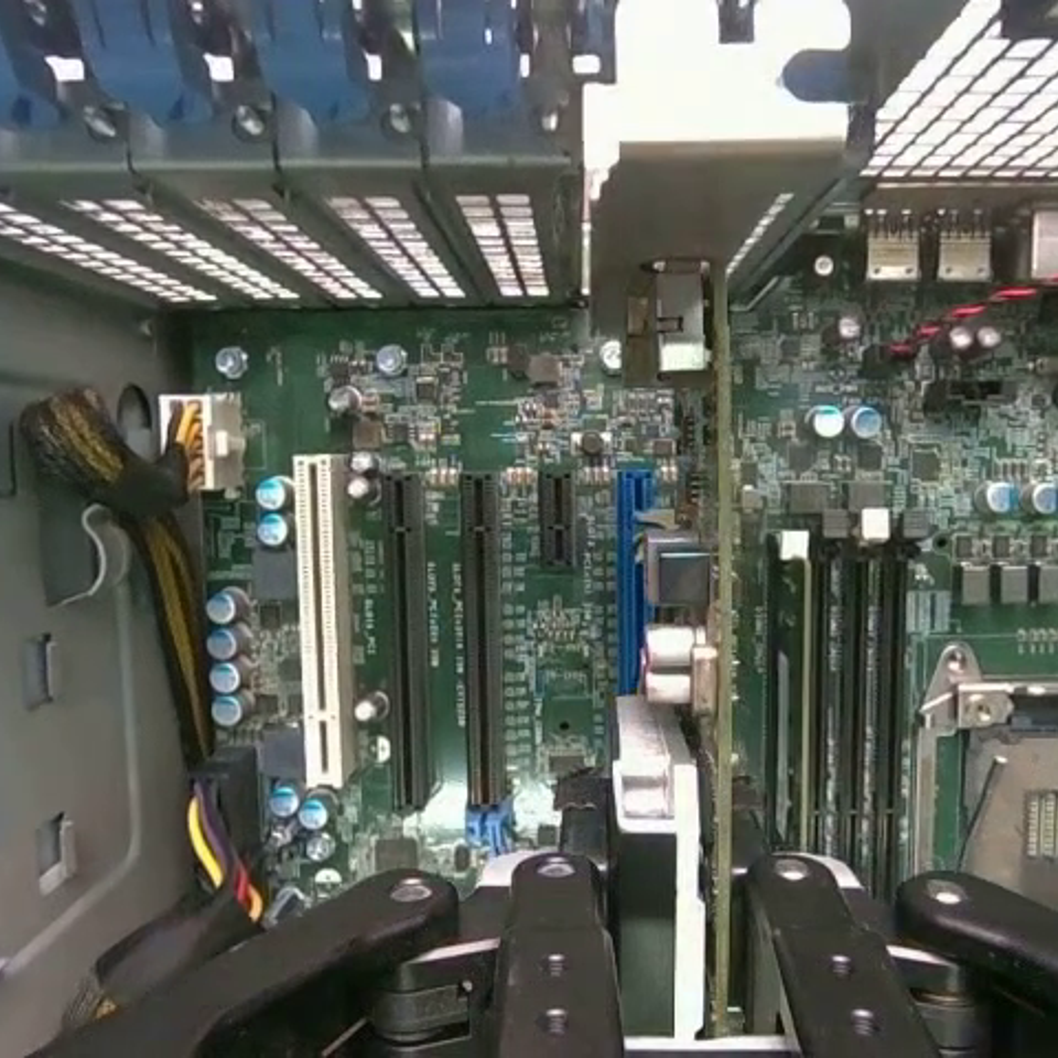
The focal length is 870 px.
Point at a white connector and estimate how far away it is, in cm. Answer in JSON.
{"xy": [322, 549], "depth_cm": 21.8}
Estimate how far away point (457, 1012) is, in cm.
9.5
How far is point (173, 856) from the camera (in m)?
0.23
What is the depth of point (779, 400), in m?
0.23
